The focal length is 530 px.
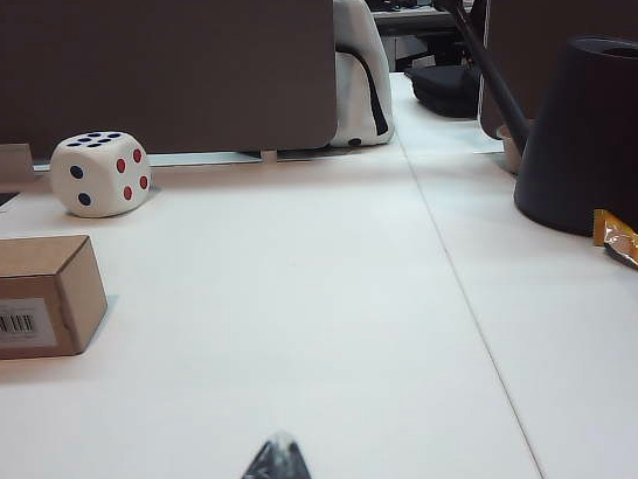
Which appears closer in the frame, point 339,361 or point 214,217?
point 339,361

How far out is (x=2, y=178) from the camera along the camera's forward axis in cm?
74.5

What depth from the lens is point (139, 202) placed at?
25.56 inches

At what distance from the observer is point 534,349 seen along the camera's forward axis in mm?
371

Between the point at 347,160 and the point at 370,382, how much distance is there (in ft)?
1.560

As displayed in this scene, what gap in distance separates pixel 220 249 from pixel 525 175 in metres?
0.336

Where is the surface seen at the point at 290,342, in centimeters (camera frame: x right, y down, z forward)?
(-2.1, 7.6, 39.2)

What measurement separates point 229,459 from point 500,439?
0.503ft

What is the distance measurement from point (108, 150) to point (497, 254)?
0.428m

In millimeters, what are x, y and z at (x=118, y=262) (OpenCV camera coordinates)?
(-195, 22, 522)

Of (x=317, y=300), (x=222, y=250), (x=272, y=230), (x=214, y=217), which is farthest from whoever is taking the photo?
(x=214, y=217)

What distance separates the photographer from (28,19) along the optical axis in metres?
0.686

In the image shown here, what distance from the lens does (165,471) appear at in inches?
11.61

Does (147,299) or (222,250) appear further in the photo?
(222,250)

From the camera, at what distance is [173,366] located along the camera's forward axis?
375 millimetres

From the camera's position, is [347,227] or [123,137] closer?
[347,227]

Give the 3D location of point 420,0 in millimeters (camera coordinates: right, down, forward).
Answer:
(706, -1668, 3701)

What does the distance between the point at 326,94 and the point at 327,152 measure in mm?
109

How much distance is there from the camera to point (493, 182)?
26.22 inches

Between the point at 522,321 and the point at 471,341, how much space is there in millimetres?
50

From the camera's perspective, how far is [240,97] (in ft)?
2.405

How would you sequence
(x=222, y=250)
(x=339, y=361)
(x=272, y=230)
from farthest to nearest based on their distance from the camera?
1. (x=272, y=230)
2. (x=222, y=250)
3. (x=339, y=361)

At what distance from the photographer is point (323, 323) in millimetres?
413
